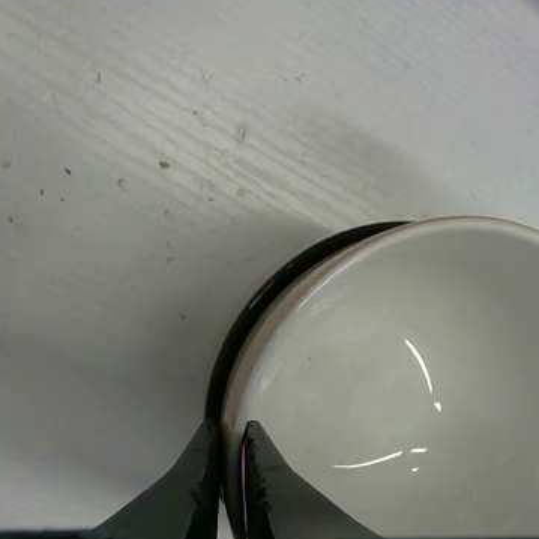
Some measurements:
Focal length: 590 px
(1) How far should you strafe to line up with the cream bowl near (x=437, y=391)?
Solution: right 6.5 cm
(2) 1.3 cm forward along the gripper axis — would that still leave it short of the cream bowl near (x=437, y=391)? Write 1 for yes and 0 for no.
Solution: 1
